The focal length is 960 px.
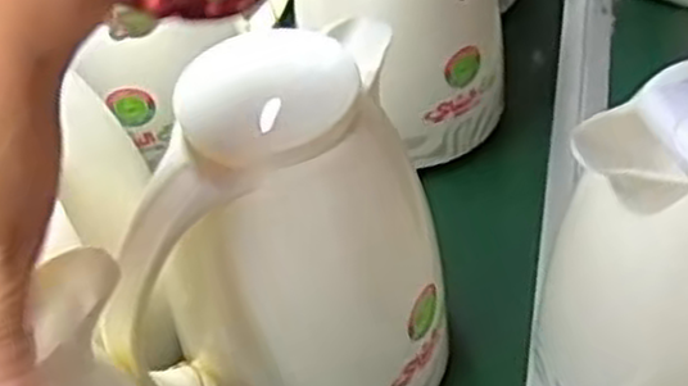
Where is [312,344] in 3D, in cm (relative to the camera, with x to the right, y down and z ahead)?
(-1.5, 8.0, 52.4)

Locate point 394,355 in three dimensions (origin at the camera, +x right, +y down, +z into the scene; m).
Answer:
(0.028, 0.088, 0.529)

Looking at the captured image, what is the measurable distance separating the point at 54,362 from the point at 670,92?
10.36 inches

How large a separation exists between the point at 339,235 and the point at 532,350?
135 millimetres

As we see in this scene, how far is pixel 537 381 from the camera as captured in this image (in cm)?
55.3

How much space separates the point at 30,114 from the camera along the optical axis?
307mm

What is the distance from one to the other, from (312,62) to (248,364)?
0.16 meters

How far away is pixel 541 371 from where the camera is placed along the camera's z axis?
1.818ft

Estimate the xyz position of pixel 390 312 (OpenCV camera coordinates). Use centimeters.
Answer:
(2.6, 6.5, 53.2)

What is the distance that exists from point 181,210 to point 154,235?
0.048ft

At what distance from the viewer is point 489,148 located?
699 mm

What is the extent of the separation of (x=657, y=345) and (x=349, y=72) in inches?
8.27

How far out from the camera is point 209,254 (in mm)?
517

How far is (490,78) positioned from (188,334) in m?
0.28

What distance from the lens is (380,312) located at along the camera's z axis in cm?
53.1

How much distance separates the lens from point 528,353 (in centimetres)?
56.8

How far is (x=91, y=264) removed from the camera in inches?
15.68

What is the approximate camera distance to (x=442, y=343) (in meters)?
0.54
